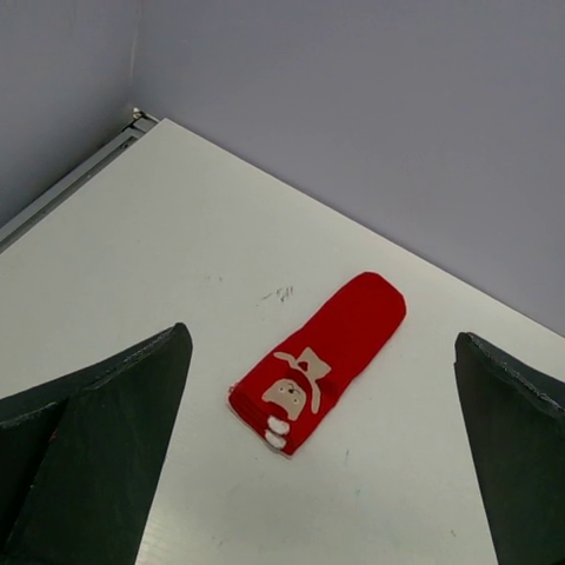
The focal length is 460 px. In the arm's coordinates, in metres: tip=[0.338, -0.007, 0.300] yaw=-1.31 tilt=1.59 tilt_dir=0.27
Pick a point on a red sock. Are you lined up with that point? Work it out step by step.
Red sock: pixel (290, 391)
Spot straight below the gripper: (174, 532)
Offset right in the picture ≈ 0.076 m
Offset up in the picture ≈ 0.131 m
Picture right, in the arm's axes = (cos(yaw), sin(yaw)) = (cos(-1.31), sin(-1.31)) = (0.258, -0.966)
Picture up, in the arm's axes = (-sin(yaw), cos(yaw)) = (0.966, 0.258)
Move = offset right * picture right + offset up * picture up = 0.076 * (0.258, -0.966) + 0.131 * (0.966, 0.258) = (0.146, -0.040) m
Goal = tip + move = (0.338, -0.007) + (0.146, -0.040) = (0.484, -0.047) m
Length of the move = sqrt(0.146^2 + (-0.040)^2) = 0.151 m
Lined up (within 0.02 m)? 0.151 >= 0.02, so no
